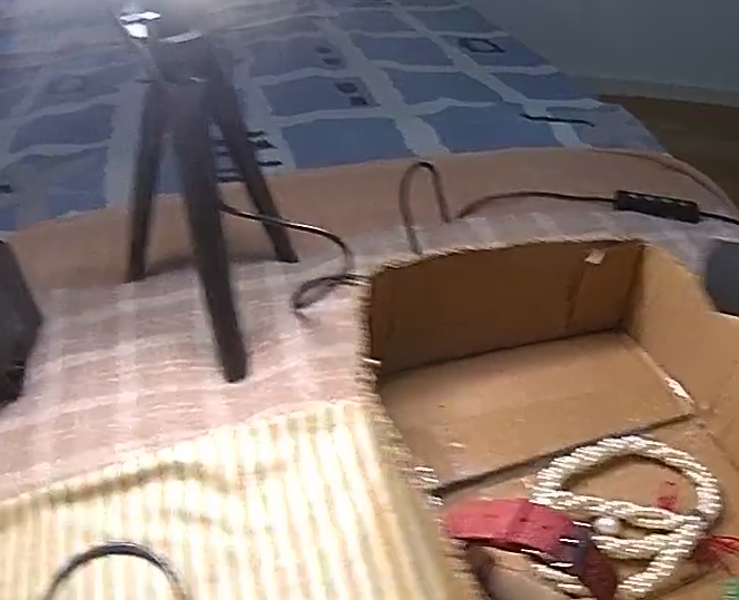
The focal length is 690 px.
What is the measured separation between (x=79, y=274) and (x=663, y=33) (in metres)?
1.803

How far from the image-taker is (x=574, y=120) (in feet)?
2.357

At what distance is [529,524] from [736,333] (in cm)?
16.1

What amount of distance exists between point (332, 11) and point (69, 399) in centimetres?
93.5

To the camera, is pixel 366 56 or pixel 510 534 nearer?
pixel 510 534

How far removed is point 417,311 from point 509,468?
90mm

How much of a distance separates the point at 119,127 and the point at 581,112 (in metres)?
0.510

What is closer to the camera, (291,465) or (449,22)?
(291,465)

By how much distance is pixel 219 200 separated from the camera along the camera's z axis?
1.160ft

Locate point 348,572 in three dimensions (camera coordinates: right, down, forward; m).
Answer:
(-0.011, 0.107, 0.261)

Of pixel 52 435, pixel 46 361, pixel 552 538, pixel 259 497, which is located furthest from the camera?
pixel 46 361

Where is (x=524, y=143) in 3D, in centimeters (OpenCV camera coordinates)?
(14.3, -15.6, 65.0)

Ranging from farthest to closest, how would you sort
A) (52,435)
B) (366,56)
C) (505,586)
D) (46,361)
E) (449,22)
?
(449,22) > (366,56) > (46,361) > (52,435) > (505,586)

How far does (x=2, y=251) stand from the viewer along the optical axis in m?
0.348

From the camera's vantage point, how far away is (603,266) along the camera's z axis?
354 millimetres

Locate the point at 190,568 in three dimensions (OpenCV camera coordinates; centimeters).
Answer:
(-7.9, 10.4, 26.4)

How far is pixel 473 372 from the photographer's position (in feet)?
1.139

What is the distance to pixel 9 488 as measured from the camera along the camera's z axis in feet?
0.987

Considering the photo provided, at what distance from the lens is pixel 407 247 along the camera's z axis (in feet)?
1.507

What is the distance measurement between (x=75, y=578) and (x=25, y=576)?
27 mm

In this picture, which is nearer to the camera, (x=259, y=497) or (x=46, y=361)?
(x=259, y=497)

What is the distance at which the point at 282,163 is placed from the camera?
605 millimetres

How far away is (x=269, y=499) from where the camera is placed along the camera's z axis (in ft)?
0.957
